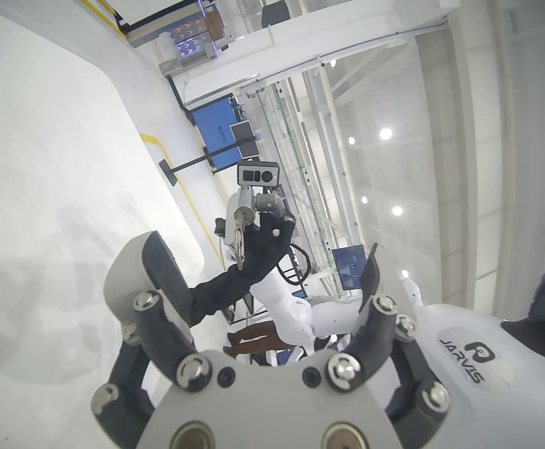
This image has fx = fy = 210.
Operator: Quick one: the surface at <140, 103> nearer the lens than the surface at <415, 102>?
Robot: Yep
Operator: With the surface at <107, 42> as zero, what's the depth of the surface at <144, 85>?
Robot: 2.2 feet farther.
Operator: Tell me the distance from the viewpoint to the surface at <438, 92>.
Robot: Roughly 10.6 feet from the viewpoint.
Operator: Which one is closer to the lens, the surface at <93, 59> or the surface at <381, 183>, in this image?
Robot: The surface at <93, 59>, it seems.
